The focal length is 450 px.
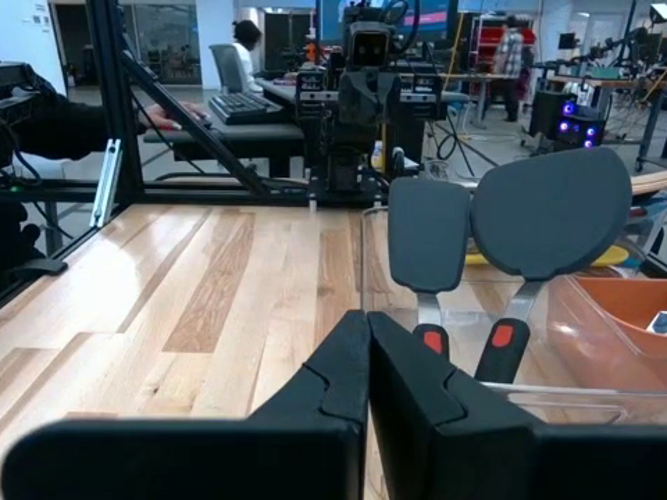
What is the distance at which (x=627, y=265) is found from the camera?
1.803 ft

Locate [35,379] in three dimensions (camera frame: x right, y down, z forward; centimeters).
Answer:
(-23.8, 10.4, 35.4)

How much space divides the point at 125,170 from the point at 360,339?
2.464 ft

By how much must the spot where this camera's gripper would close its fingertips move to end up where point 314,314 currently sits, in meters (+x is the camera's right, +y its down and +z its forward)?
(-0.028, 0.047, 0.351)

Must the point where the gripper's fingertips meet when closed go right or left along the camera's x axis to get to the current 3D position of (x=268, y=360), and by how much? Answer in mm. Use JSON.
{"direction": "left", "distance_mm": 64}

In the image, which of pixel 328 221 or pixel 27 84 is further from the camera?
pixel 27 84

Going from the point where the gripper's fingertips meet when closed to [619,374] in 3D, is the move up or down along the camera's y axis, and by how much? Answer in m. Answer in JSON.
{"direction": "down", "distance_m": 0.071}

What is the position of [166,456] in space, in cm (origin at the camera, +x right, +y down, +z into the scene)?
(-1.3, 1.6, 3.5)

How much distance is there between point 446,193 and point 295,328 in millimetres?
197

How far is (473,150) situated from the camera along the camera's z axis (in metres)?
4.734

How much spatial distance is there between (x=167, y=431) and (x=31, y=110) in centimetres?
88.9

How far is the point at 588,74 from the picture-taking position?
15.450 ft

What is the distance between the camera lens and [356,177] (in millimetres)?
757

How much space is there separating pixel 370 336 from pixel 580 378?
13.81 inches

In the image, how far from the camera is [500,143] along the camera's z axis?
5.163 metres

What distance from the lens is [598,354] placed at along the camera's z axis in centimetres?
34.0

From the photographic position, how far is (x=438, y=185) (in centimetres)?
45.2

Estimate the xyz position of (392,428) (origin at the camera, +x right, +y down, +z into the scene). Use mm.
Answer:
(10, 31, 78)

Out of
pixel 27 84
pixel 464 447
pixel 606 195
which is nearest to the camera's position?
pixel 464 447

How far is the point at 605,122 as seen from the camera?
4.477m

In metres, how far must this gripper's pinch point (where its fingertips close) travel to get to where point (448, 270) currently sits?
0.307

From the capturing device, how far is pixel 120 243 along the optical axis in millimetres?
603

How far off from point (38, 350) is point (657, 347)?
483 millimetres

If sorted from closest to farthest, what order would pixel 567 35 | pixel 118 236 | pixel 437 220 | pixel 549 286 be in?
1. pixel 549 286
2. pixel 437 220
3. pixel 118 236
4. pixel 567 35

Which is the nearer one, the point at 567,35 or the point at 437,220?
the point at 437,220

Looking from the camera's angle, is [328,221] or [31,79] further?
[31,79]

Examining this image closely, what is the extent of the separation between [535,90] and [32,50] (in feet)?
16.088
